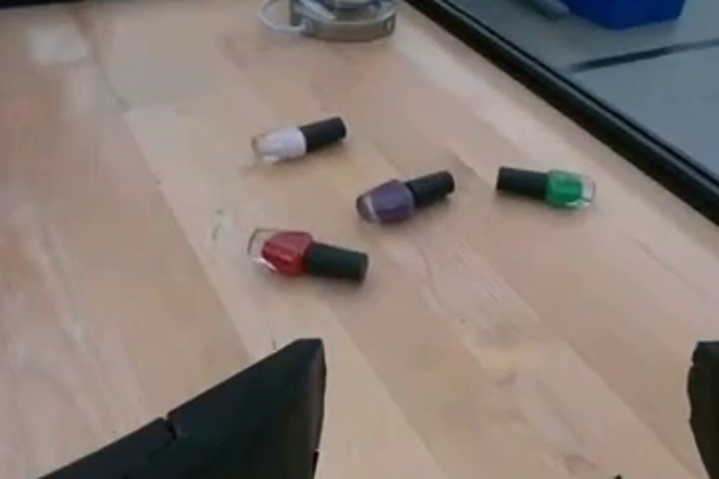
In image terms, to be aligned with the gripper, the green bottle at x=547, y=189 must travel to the left.
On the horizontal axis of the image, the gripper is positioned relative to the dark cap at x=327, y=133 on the right.
